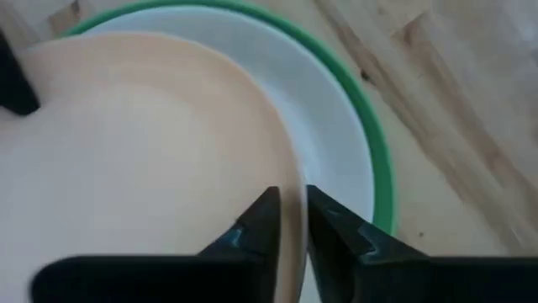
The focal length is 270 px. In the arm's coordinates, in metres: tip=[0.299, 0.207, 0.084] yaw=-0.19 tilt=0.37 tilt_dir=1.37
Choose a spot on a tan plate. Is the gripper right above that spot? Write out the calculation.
Tan plate: pixel (150, 151)
Where the gripper would land: (281, 175)
Offset right in the picture: about -0.069 m
Offset up in the picture: about 0.017 m
Picture right, in the arm's axes = (cos(yaw), sin(yaw)) = (cos(-0.19), sin(-0.19)) = (0.982, -0.189)
Picture up, in the arm's axes = (-sin(yaw), cos(yaw)) = (0.189, 0.982)
Move = offset right * picture right + offset up * picture up = -0.069 * (0.982, -0.189) + 0.017 * (0.189, 0.982) = (-0.065, 0.030) m
Goal = tip + move = (0.299, 0.207) + (-0.065, 0.030) = (0.234, 0.237) m
Distance to move = sqrt((-0.065)^2 + 0.030^2) = 0.072 m
Lined up (within 0.02 m)? 0.072 >= 0.02, so no
